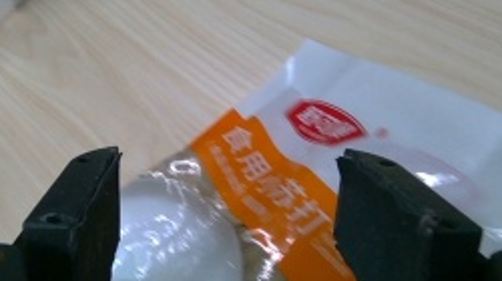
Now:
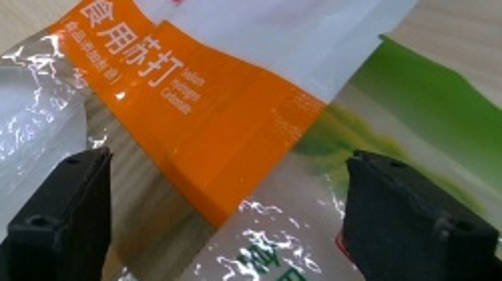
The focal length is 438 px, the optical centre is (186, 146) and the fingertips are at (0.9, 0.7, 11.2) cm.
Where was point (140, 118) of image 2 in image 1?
[295, 266]
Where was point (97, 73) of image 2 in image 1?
[235, 197]
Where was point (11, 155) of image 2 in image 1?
[162, 264]
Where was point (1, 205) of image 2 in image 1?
out of view
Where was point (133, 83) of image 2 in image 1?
[281, 224]
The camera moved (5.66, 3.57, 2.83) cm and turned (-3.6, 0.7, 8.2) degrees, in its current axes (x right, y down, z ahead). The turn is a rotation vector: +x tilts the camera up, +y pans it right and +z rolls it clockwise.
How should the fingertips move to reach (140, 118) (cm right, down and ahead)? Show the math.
In image 1: (295, 266)
Lens distortion: small
Without the rotation = (295, 266) rotated by (3.6, -0.7, -8.2) degrees = (302, 221)
Disparity in x = 302 - 140 = 162 px
Pixels from centre = 302 - 186 = 116 px
Depth = (focal length × move right - pixels from centre × move ahead) / disparity = (438 × 5.66 - 116 × 2.83) / 162 = (2479.08 - 328.28) / 162 = 2150.8 / 162 = 13.3 cm
Right of the camera = (x - centre x) × depth / focal length = (140 - 186) × 13.3 / 438 = -1.4 cm
Down from the camera = (y - centre y) × depth / focal length = (118 - 146) × 13.3 / 438 = -0.9 cm
From the fingertips = (right, down, depth) - fingertips = (-1.4, -0.9, 13.3) - (0.9, 0.7, 11.2) = (-2.3, -1.6, 2.1) cm
Between the fingers? no
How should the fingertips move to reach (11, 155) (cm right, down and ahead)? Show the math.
In image 1: (162, 264)
Lens distortion: small
Without the rotation = (162, 264) rotated by (3.6, -0.7, -8.2) degrees = (172, 238)
Disparity in x = 172 - 11 = 161 px
Pixels from centre = 172 - 186 = -14 px
Depth = (focal length × move right - pixels from centre × move ahead) / disparity = (438 × 5.66 - (-14) × 2.83) / 161 = (2479.08 - (-39.62)) / 161 = 2518.7 / 161 = 15.6 cm
Right of the camera = (x - centre x) × depth / focal length = (11 - 186) × 15.6 / 438 = -6.2 cm
Down from the camera = (y - centre y) × depth / focal length = (155 - 146) × 15.6 / 438 = 0.3 cm
From the fingertips = (right, down, depth) - fingertips = (-6.2, 0.3, 15.6) - (0.9, 0.7, 11.2) = (-7.1, -0.4, 4.4) cm
Between the fingers? no
